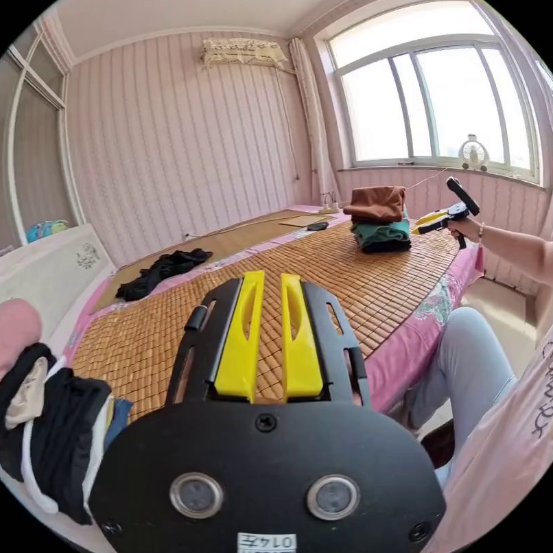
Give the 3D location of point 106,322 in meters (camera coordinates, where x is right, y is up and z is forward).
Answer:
(-0.980, -0.274, 0.833)

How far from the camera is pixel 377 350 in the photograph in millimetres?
462

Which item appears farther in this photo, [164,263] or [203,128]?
[203,128]

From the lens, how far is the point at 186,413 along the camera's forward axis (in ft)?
0.156

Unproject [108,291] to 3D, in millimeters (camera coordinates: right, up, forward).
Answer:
(-1403, -138, 1242)

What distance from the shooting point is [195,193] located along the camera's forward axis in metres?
2.091

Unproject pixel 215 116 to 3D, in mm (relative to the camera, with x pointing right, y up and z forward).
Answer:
(-744, 1964, 1823)

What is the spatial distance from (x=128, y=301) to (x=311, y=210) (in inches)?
80.63

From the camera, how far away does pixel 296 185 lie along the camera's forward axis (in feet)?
8.887

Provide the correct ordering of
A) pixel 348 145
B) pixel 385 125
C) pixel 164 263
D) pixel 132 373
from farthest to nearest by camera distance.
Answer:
pixel 348 145
pixel 385 125
pixel 164 263
pixel 132 373

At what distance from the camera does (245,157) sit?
7.240ft

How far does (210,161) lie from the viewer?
6.651 feet

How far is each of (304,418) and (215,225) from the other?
2541mm

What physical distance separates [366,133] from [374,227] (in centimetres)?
217.3

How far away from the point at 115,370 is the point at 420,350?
1.038 m

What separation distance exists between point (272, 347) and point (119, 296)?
4.086 feet

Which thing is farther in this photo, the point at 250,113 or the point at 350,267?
the point at 250,113

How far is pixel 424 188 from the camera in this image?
5.207ft

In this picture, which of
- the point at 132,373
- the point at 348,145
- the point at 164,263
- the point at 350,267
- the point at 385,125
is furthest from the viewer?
the point at 348,145

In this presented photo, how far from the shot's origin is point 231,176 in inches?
87.37

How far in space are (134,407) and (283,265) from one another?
914 millimetres

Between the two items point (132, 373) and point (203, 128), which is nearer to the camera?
point (132, 373)

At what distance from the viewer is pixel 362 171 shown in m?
2.177
